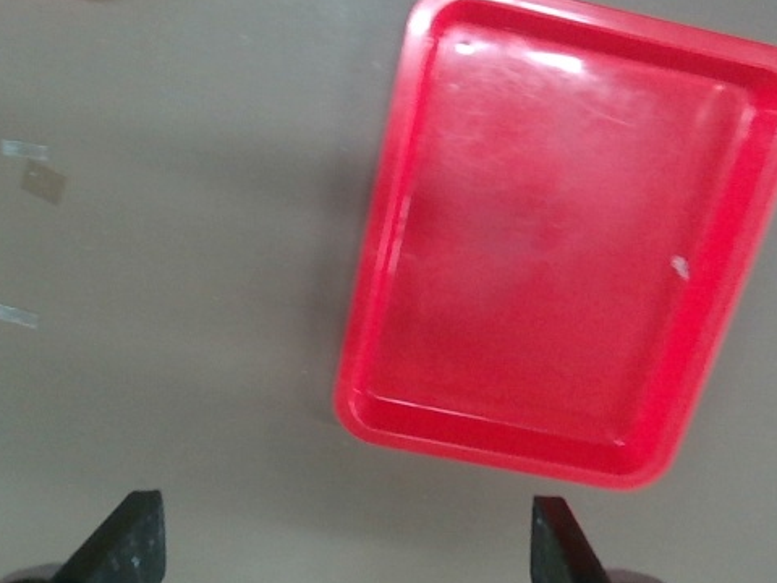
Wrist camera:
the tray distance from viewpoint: 46 cm
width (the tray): 27 cm
